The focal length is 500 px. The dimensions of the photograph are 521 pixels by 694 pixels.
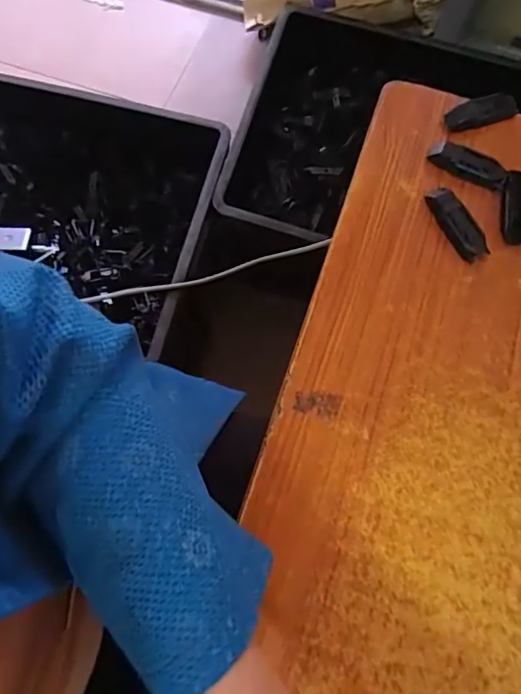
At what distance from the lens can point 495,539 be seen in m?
0.336

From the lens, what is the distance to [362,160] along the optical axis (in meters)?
0.406

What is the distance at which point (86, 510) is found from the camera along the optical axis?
0.249m

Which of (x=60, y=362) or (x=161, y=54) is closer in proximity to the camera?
(x=60, y=362)

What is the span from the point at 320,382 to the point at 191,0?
1216mm

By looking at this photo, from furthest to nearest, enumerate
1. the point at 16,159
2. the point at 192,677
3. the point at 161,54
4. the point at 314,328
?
the point at 161,54 > the point at 16,159 > the point at 314,328 > the point at 192,677

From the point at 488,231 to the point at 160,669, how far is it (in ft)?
1.185

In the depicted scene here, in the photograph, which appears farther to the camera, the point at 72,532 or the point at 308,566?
the point at 308,566

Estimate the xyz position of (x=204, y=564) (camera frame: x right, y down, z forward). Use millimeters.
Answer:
(-25, 101, 248)

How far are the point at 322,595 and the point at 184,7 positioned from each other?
1330mm

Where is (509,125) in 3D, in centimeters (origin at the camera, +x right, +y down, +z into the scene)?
(22.1, -19.7, 41.1)

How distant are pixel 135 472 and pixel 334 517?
0.499ft

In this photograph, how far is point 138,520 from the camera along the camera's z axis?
0.807 ft

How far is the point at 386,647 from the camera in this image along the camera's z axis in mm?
323

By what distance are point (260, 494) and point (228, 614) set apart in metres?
0.107

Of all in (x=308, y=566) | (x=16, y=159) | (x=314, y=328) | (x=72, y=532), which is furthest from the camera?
(x=16, y=159)

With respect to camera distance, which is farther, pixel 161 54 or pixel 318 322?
pixel 161 54

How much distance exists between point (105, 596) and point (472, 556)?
22.9cm

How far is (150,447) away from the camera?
262mm

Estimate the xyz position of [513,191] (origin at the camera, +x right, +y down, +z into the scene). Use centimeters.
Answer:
(21.0, -12.9, 38.9)

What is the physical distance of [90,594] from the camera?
0.254m

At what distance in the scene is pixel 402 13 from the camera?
103.3cm

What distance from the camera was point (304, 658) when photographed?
1.062 feet
